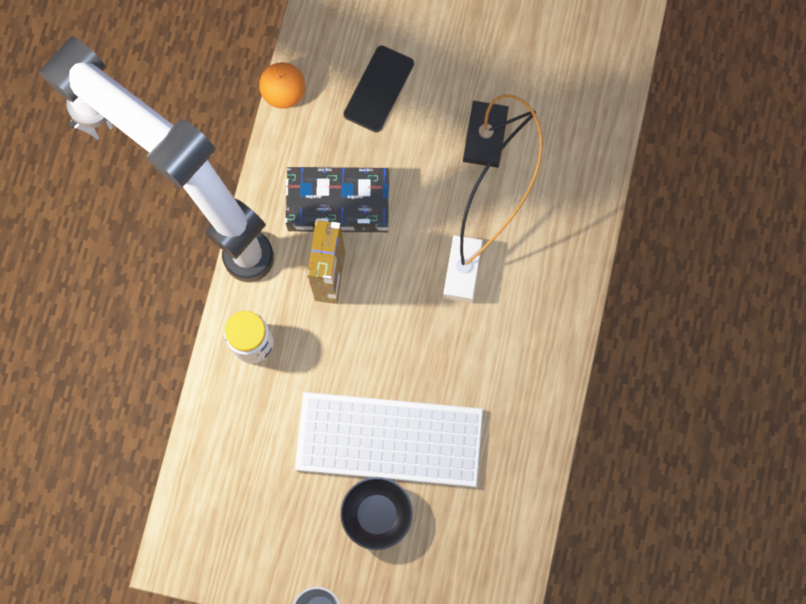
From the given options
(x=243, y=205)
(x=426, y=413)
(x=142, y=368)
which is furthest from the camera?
(x=142, y=368)

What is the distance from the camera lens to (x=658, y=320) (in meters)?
3.147

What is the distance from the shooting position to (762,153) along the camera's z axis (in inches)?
127.33

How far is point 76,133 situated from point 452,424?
147.9 centimetres

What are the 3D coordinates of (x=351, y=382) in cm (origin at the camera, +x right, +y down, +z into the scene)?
(-8.7, 13.6, 225.4)

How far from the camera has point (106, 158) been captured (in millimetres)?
3233

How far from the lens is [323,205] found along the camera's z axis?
2262 millimetres

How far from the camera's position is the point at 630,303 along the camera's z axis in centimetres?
315.6

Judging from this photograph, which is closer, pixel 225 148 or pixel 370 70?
pixel 370 70

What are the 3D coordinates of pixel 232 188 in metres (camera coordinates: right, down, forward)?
(-0.408, -0.273, 3.217)

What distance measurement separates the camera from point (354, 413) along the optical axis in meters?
2.226

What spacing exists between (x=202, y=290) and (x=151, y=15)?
71.4cm

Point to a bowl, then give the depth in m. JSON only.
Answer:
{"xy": [376, 513], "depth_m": 2.204}

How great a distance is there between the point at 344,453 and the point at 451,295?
1.043 feet

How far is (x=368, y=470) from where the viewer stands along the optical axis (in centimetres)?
220.9

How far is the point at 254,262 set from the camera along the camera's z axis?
225.0 cm

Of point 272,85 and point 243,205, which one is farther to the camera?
point 272,85

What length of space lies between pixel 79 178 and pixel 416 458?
1.403 meters
